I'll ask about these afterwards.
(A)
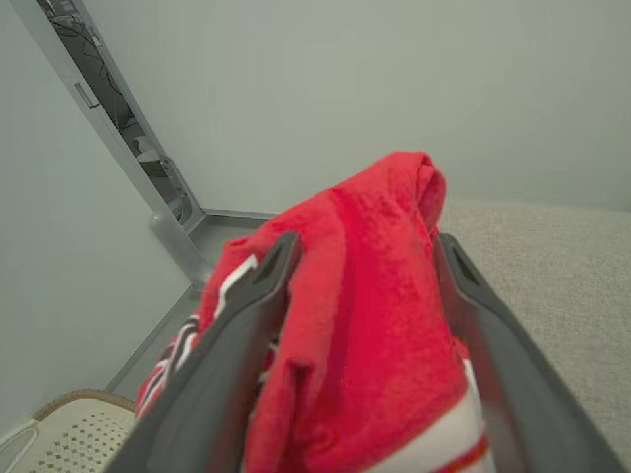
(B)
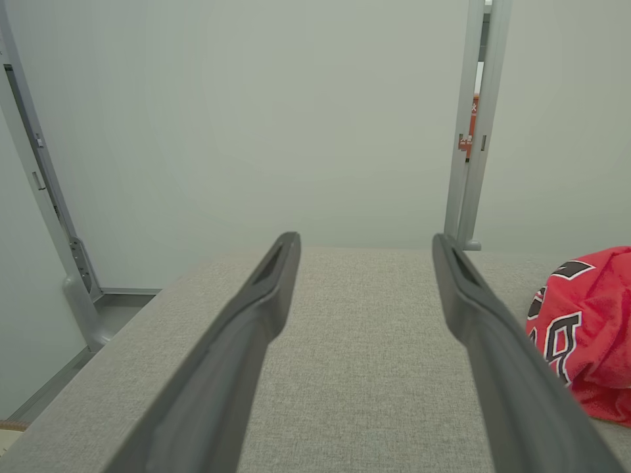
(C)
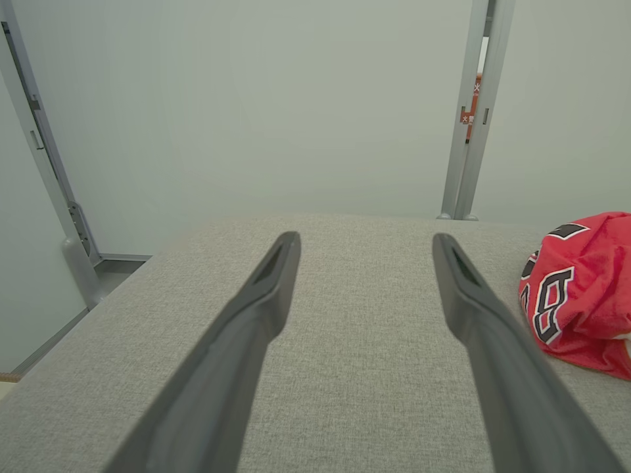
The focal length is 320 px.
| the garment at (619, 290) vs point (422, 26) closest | The garment at (619, 290). |
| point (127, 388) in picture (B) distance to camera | 0.301 m. |
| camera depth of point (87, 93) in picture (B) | 0.748 m. |
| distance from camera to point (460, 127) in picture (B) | 0.669 m. |
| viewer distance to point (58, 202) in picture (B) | 0.872 m. |
